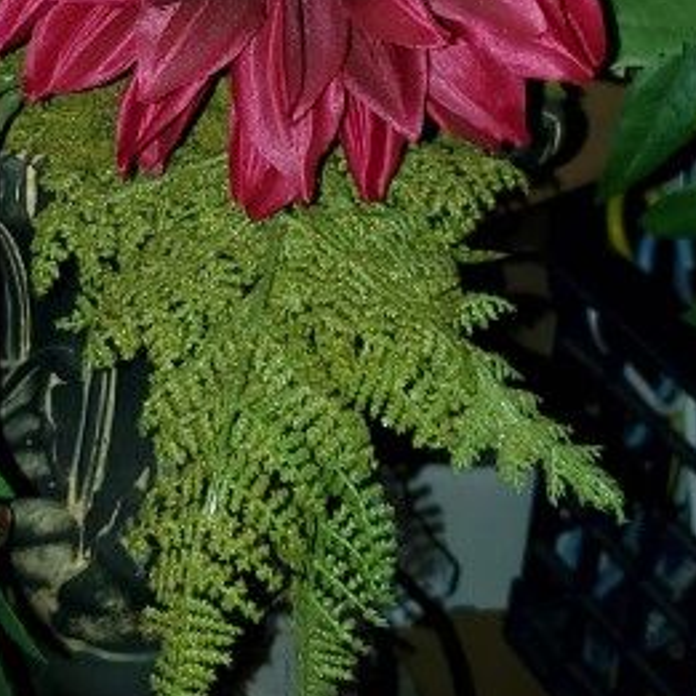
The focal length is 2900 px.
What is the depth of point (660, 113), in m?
0.830
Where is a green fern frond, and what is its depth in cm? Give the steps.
Location: (278, 369)
Edges: (198, 126), (358, 638)
Size in the image = √((358 − 198)² + (638 − 126)²) = 536 px
Real size ≈ 13.7 cm
Depth = focal length × real size ÷ size in the image = 2900 × 13.7 ÷ 536 = 74.1 cm
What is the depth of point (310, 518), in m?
0.757
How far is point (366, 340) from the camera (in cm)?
73.7
